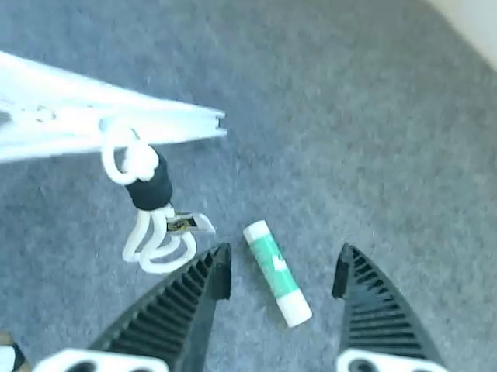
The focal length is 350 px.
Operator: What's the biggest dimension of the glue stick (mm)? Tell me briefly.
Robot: close to 81 millimetres
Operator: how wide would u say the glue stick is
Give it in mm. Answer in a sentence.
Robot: My estimate is 18 millimetres.
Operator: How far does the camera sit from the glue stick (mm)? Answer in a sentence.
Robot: The camera is 258 millimetres from the glue stick.
